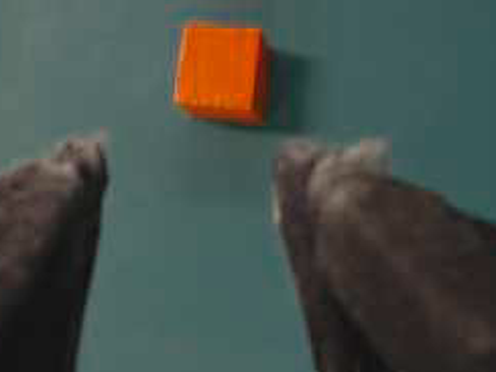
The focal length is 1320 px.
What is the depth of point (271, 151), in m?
0.413
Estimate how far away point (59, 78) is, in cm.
43.3
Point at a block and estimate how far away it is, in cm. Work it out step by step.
Location: (218, 70)
Endpoints: (218, 121), (226, 28)
Size in pixels = sqrt((226 - 218)**2 + (121 - 28)**2) = 93 px
Real size ~ 2.9 cm
Depth = focal length * real size / size in pixels = 1320 * 2.9 / 93 = 41.2 cm
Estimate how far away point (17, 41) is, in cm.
43.9
